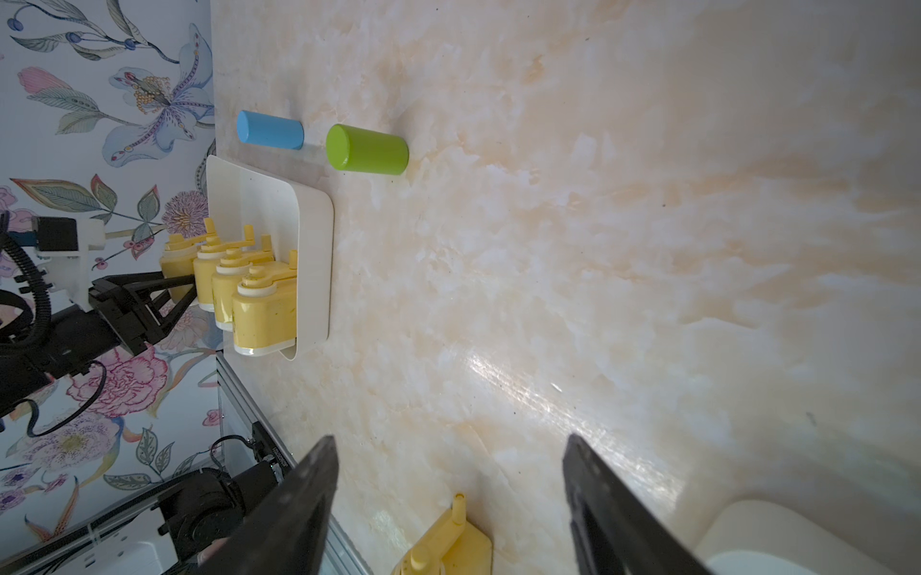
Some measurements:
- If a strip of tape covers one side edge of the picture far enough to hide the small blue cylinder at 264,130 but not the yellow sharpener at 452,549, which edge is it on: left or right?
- Left.
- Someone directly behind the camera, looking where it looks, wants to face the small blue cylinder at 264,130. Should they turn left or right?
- Left.
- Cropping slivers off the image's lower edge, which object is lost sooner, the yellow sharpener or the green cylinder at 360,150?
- The yellow sharpener.
